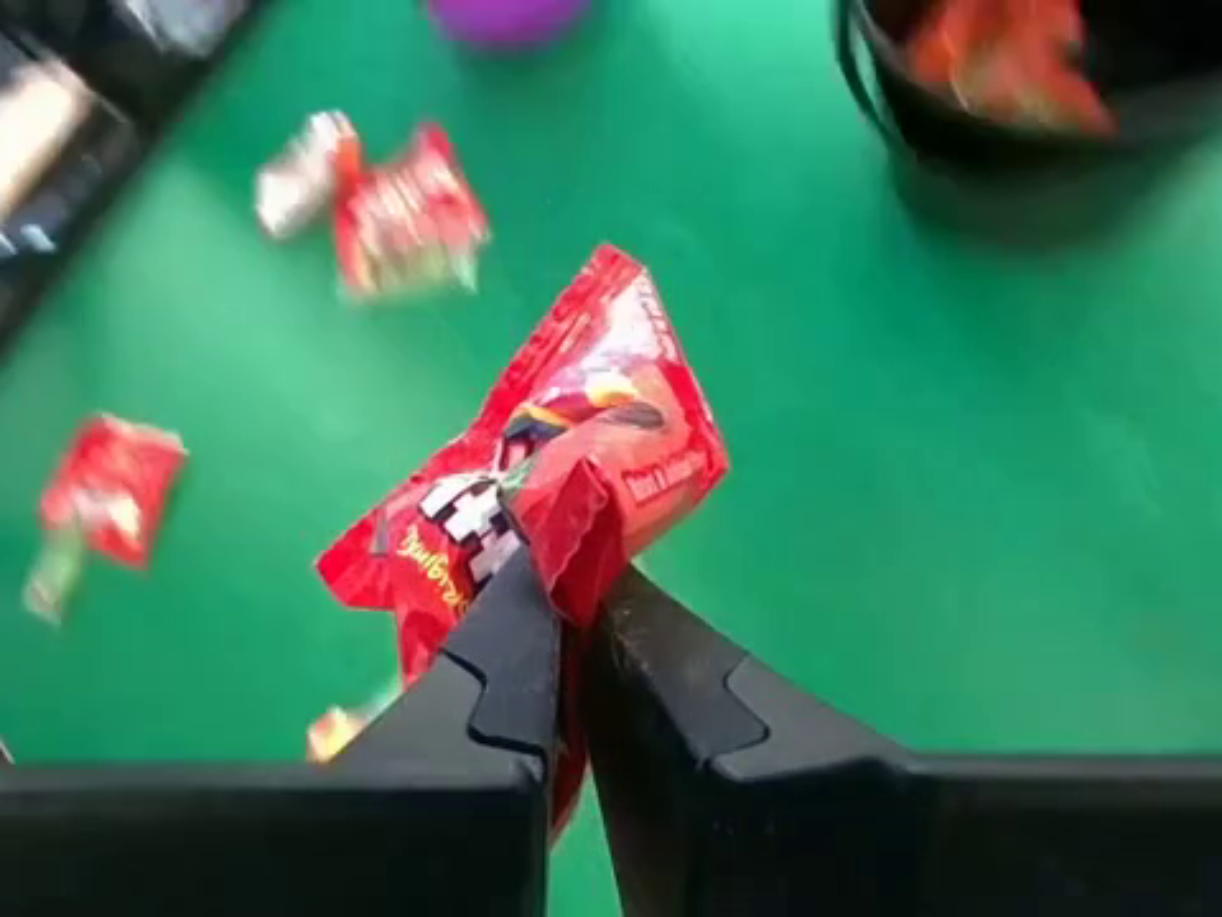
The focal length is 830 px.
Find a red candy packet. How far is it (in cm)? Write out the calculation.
Location: (105, 495)
Edges: (87, 546), (132, 424)
Size in the image = sqrt((132 - 87)^2 + (546 - 424)^2) = 130 px
True size: about 7.5 cm
Distance from the camera = focal length * true size / size in the image = 830 * 7.5 / 130 = 47.9 cm
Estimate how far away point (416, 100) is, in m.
0.481
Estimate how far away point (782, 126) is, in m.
0.391
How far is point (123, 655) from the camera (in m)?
0.454
